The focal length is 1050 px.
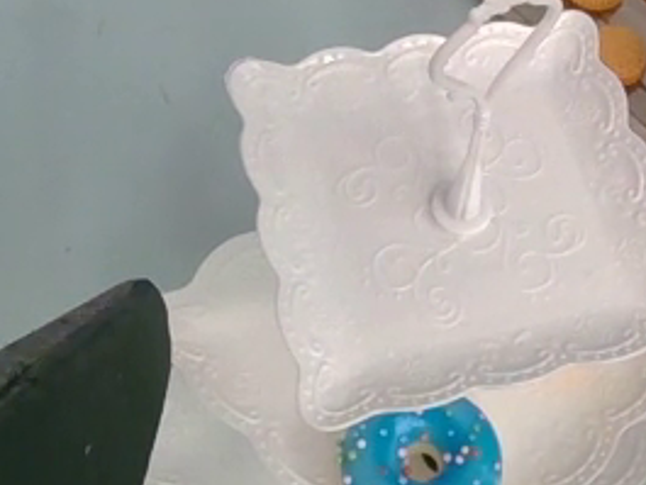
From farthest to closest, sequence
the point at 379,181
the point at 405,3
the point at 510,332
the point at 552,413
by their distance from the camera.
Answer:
the point at 405,3 → the point at 552,413 → the point at 379,181 → the point at 510,332

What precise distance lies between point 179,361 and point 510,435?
0.147 meters

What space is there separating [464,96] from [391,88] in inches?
1.34

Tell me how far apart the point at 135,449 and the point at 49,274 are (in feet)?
1.738

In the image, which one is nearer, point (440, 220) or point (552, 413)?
point (440, 220)

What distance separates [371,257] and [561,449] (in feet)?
0.470

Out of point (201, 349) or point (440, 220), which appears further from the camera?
point (201, 349)

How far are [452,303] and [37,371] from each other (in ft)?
0.861

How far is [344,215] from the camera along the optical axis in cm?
38.0

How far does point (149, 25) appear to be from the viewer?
74.3 cm

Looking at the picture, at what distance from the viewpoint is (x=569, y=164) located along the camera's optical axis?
1.267 ft

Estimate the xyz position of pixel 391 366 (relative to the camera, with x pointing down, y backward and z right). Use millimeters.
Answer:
(41, -352, 24)

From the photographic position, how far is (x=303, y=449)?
450 millimetres

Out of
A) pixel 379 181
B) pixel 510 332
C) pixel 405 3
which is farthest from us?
pixel 405 3

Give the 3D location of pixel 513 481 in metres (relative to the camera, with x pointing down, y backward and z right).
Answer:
(0.101, -0.445, 0.082)

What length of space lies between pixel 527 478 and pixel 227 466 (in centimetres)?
20.1

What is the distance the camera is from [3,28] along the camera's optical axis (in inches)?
29.15

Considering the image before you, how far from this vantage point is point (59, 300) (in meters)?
0.647

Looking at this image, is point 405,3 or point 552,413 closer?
point 552,413

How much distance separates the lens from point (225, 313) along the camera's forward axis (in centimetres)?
48.3

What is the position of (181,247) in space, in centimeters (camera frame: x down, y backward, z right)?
(0.2, -66.2, -8.3)

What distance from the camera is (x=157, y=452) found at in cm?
58.9

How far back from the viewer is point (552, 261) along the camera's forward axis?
0.370m
